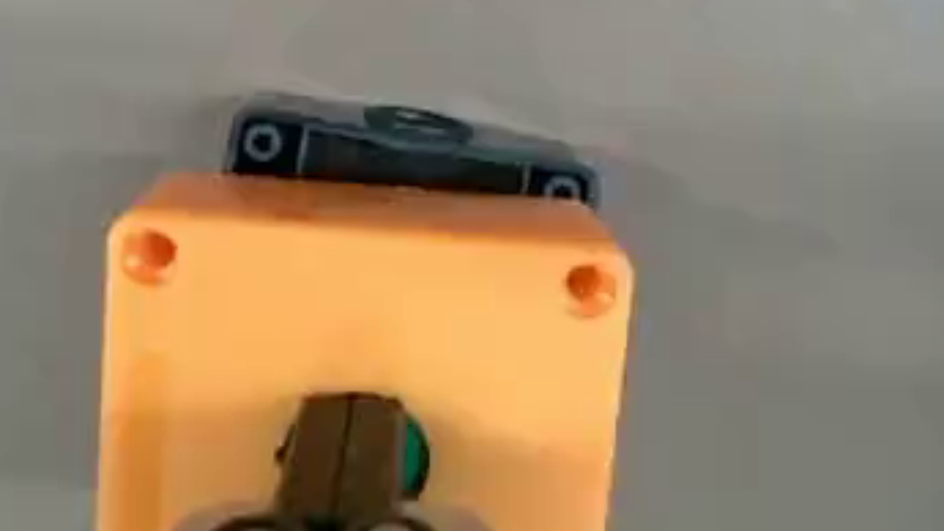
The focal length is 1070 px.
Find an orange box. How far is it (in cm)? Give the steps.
Location: (264, 294)
Edges: (106, 368), (620, 390)
Apparent size = √((620 − 106)² + (390 − 368)²) = 514 px
True size ≈ 7.9 cm
Distance = focal length × true size ÷ apparent size = 1070 × 7.9 ÷ 514 = 16.4 cm
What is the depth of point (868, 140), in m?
0.234
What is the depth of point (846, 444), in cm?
24.2
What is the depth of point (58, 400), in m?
0.237
